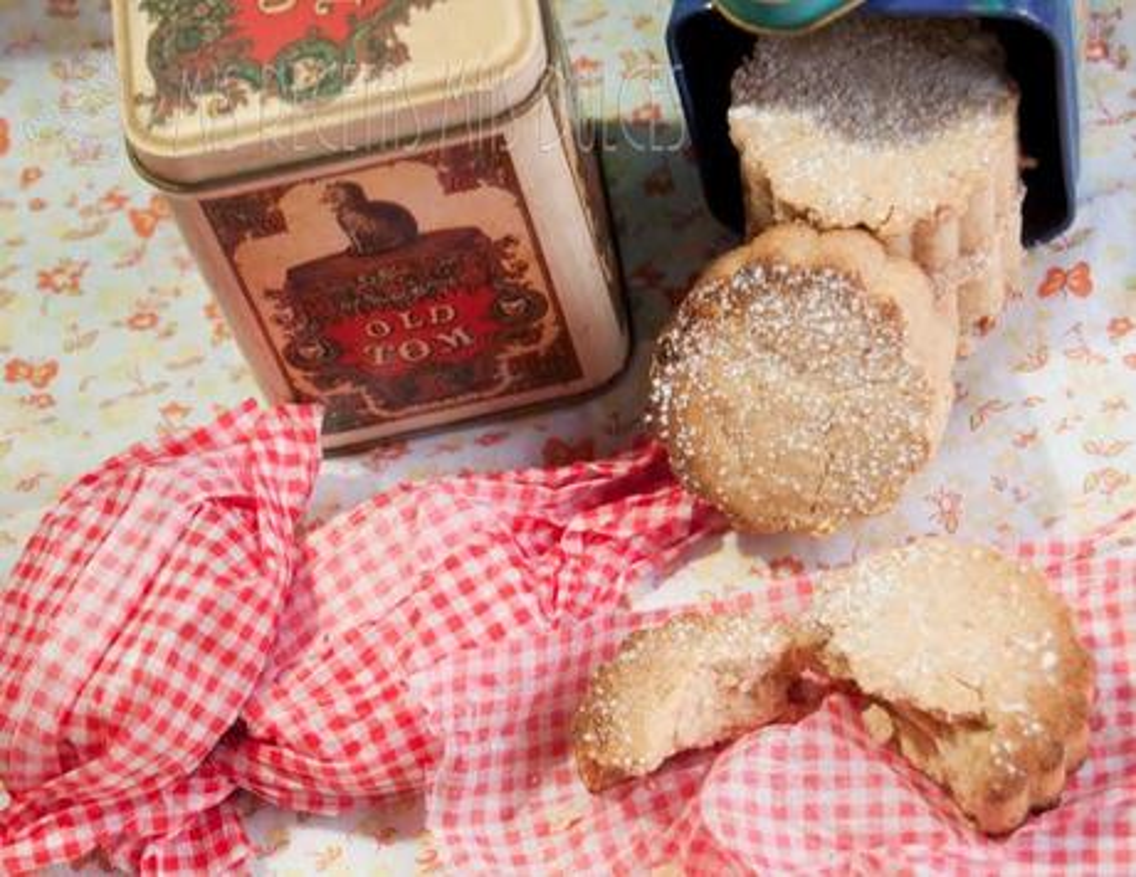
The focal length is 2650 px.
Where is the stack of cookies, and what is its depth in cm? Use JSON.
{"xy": [843, 270], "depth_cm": 42.8}
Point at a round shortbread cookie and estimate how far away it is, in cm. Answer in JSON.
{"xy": [803, 381], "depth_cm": 43.3}
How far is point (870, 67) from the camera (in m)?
0.44
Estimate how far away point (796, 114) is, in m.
0.44
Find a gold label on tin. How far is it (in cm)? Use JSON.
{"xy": [401, 285], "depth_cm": 44.7}
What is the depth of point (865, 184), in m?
0.43
